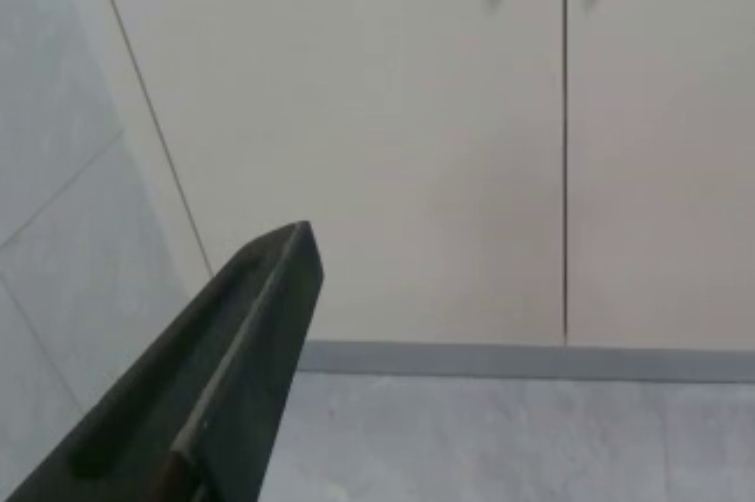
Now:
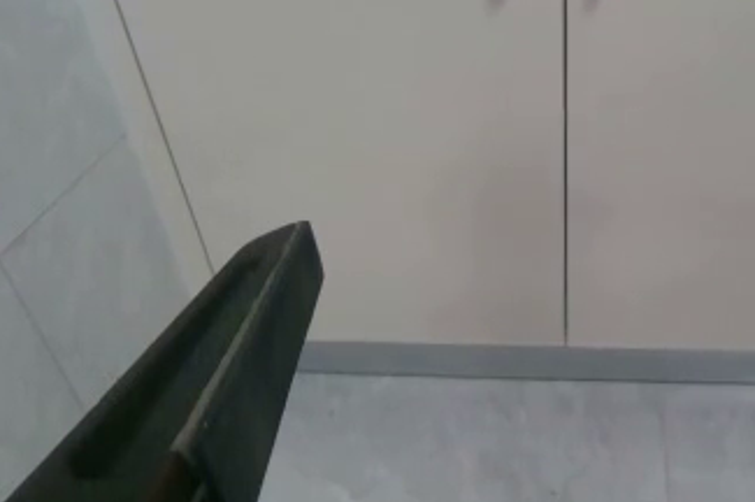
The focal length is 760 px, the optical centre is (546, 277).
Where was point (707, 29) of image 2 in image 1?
[708, 27]
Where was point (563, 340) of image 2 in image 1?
[563, 339]
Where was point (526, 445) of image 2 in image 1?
[525, 444]
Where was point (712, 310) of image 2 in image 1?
[712, 309]
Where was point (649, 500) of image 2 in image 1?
[649, 501]
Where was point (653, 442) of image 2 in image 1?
[654, 442]
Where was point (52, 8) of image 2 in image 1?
[47, 5]
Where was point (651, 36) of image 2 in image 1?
[652, 34]
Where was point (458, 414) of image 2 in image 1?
[458, 414]
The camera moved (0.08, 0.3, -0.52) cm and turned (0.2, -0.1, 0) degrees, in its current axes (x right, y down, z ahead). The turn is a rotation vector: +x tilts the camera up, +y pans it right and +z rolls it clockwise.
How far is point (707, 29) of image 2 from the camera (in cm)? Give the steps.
Same point in image 1: (708, 27)
Lens distortion: small
With the camera's turn undone = (708, 27) rotated by (-0.2, 0.1, 0) degrees = (709, 30)
Shift in x = 709 - 707 = 2 px, too small to triangulate
Depth by eye ≈ 68.5 cm
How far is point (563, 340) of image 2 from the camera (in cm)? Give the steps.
Same point in image 1: (563, 339)
Lens distortion: small
With the camera's turn undone = (563, 339) rotated by (-0.2, 0.1, 0) degrees = (564, 342)
Shift in y = 342 - 340 = 2 px, too small to triangulate
Depth by eye ≈ 95.4 cm
